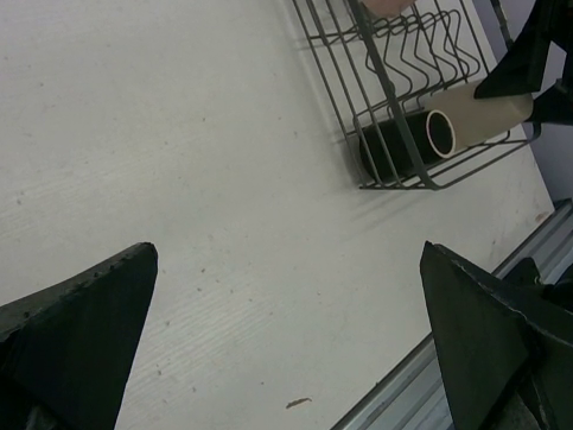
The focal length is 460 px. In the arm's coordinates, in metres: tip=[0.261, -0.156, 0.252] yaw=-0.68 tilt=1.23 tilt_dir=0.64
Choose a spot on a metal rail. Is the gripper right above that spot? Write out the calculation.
Metal rail: pixel (408, 406)
Going straight down, the gripper lands at: (101, 307)
Offset right in the picture ≈ 0.321 m
Offset up in the picture ≈ -0.089 m
Picture right, in the arm's axes = (cos(yaw), sin(yaw)) = (cos(-0.68), sin(-0.68)) = (0.778, -0.629)
Picture up, in the arm's axes = (-sin(yaw), cos(yaw)) = (0.629, 0.778)
Move = offset right × picture right + offset up × picture up = 0.321 × (0.778, -0.629) + (-0.089) × (0.629, 0.778) = (0.194, -0.271) m
New position = tip + move = (0.261, -0.156) + (0.194, -0.271) = (0.455, -0.427) m
Length of the move = √(0.194² + (-0.271)²) = 0.333 m
Lined up (within 0.02 m)? 0.333 ≥ 0.02, so no
